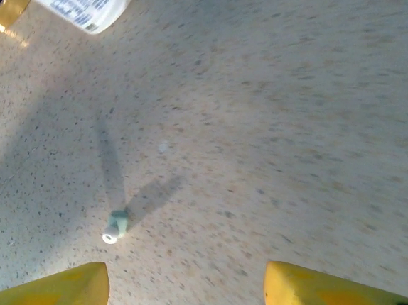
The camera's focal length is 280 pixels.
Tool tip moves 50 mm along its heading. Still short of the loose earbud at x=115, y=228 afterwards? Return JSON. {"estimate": true}
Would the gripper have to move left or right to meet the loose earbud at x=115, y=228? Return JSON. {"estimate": "left"}
